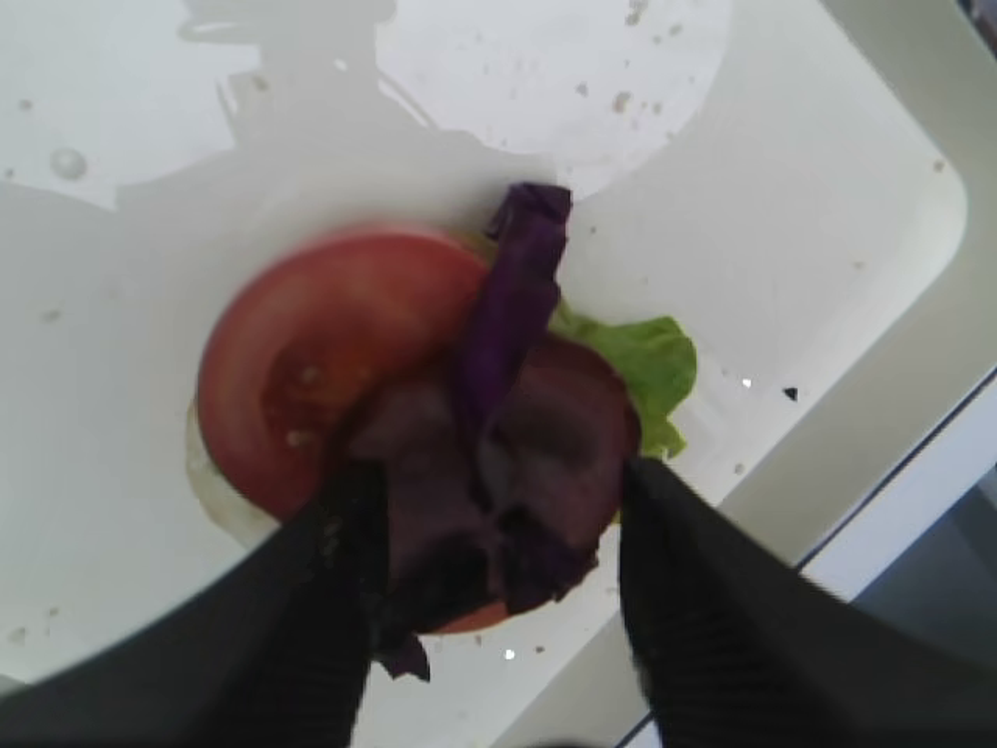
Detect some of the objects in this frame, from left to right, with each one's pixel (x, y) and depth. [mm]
1. red tomato slice: [345, 315], 130 mm
2. red tomato slice: [493, 614], 167 mm
3. dark red round slice: [567, 429], 140 mm
4. green lettuce leaf: [656, 360], 164 mm
5. white tray: [809, 197], 175 mm

